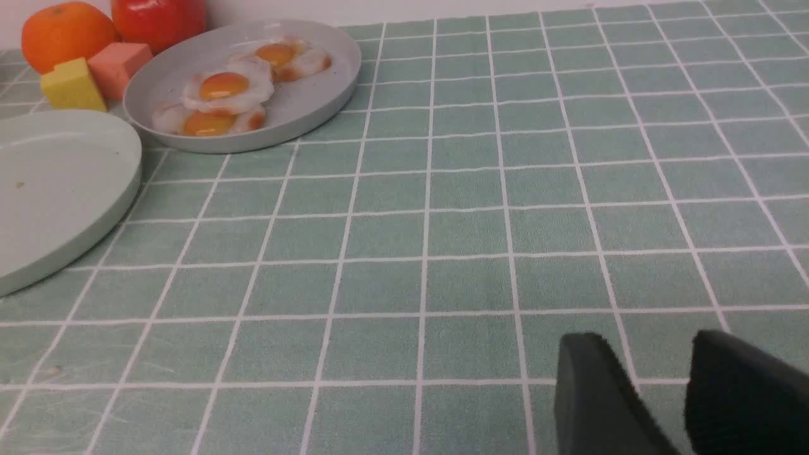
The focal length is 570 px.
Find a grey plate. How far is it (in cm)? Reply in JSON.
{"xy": [307, 100], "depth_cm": 45.8}
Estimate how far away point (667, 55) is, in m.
0.46
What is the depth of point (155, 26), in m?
0.49
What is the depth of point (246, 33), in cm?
53.0
